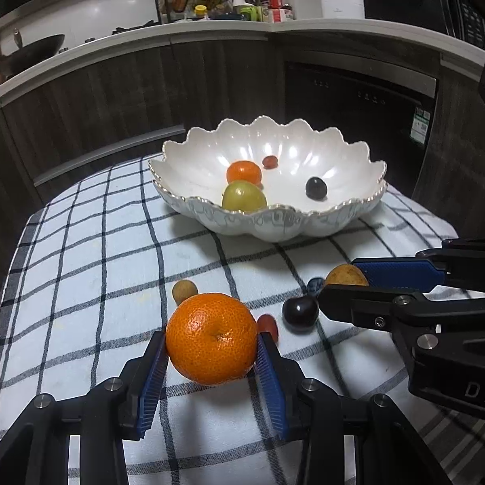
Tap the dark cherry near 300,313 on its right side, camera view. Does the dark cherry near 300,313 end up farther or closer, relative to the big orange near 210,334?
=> closer
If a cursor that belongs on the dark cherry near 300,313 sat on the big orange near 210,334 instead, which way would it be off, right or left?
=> left
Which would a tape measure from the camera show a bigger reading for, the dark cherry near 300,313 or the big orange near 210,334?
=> the dark cherry
